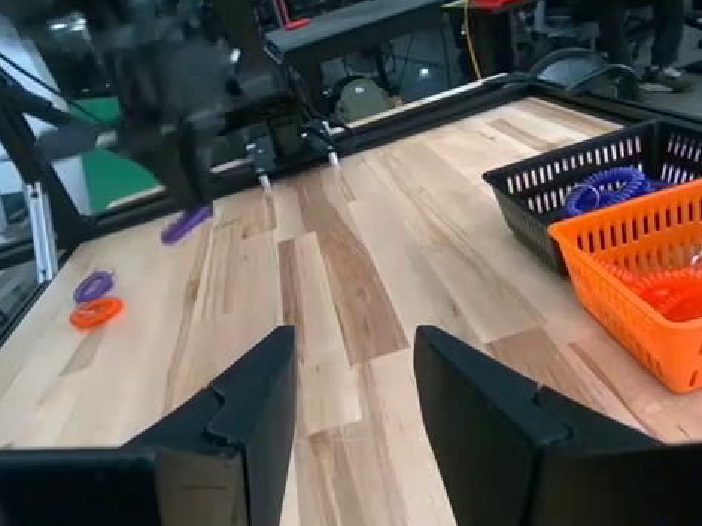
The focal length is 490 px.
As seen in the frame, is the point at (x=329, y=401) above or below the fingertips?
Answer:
Below.
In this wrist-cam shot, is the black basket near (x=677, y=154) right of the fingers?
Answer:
Yes.
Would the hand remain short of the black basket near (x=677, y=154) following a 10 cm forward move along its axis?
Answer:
Yes.
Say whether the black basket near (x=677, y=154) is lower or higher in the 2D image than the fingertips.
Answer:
Higher.
